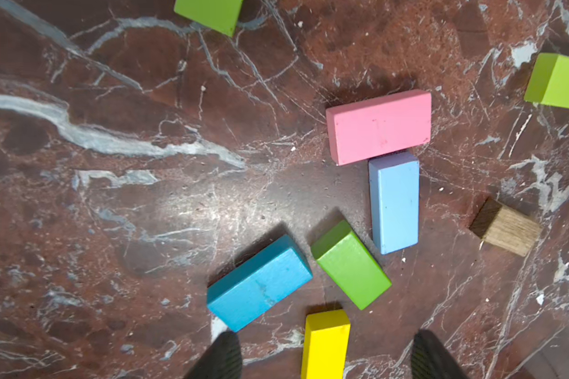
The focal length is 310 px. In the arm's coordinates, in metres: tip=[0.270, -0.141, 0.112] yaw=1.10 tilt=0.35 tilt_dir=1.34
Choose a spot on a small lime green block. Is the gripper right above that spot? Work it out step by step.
Small lime green block: at (342, 255)
Going straight down, the gripper lands at: (269, 199)
Gap right in the image ≈ 0.042 m
Gap up in the image ≈ -0.038 m
Image right, in the arm's axes = (cos(yaw), sin(yaw)) = (cos(1.10), sin(1.10)) = (0.454, 0.891)
Image up, in the arm's axes = (-sin(yaw), cos(yaw)) = (-0.891, 0.454)
Move = gap right · image right + gap up · image up = 0.042 · (0.454, 0.891) + (-0.038) · (-0.891, 0.454) = (0.053, 0.020) m
New position = tip + move = (0.270, -0.141) + (0.053, 0.020) = (0.323, -0.121) m
Length of the move = √(0.053² + 0.020²) = 0.057 m
Lined up (within 0.02 m)? 0.057 ≥ 0.02, so no
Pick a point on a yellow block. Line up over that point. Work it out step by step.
Yellow block: at (326, 327)
Going straight down, the gripper lands at: (269, 199)
Gap right in the image ≈ 0.031 m
Gap up in the image ≈ -0.094 m
Image right, in the arm's axes = (cos(yaw), sin(yaw)) = (cos(1.10), sin(1.10)) = (0.454, 0.891)
Image up, in the arm's axes = (-sin(yaw), cos(yaw)) = (-0.891, 0.454)
Move = gap right · image right + gap up · image up = 0.031 · (0.454, 0.891) + (-0.094) · (-0.891, 0.454) = (0.098, -0.015) m
New position = tip + move = (0.270, -0.141) + (0.098, -0.015) = (0.368, -0.156) m
Length of the move = √(0.098² + (-0.015)²) = 0.099 m
Already lined up (within 0.02 m)? 0.099 ≥ 0.02, so no
